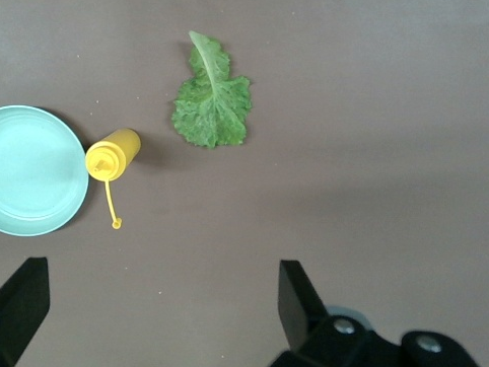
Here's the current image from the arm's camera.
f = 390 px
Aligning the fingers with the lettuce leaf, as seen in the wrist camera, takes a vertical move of 4.5 centimetres up.
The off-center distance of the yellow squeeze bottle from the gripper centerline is 7.9 centimetres to the left.
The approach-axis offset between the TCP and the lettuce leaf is 41.2 centimetres.
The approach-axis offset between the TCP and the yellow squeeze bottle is 27.9 centimetres.
